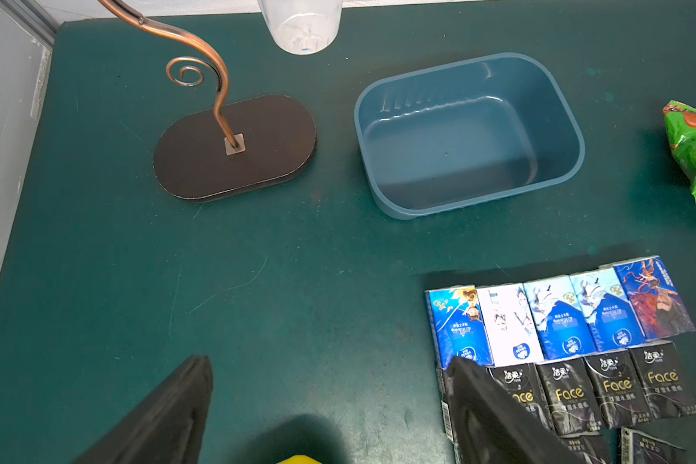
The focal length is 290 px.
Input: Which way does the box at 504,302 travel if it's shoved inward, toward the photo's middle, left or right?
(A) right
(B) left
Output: B
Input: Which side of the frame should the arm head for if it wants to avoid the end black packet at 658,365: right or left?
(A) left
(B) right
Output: A
